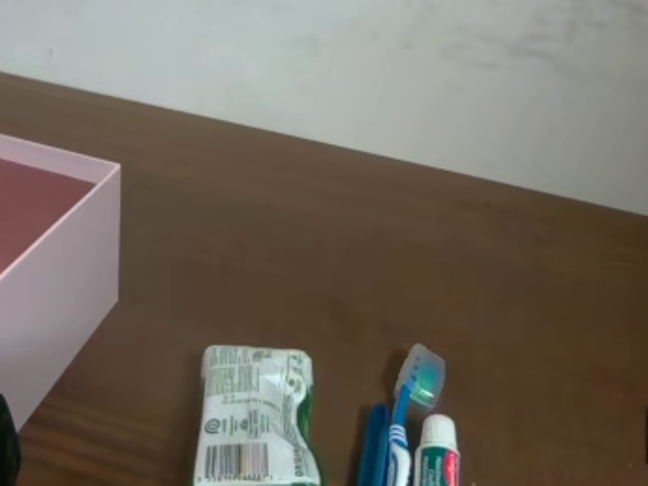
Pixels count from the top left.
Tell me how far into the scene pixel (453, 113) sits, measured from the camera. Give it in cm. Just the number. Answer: 60.0
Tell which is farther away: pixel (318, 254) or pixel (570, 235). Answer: pixel (570, 235)
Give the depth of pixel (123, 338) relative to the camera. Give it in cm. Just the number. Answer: 34.3
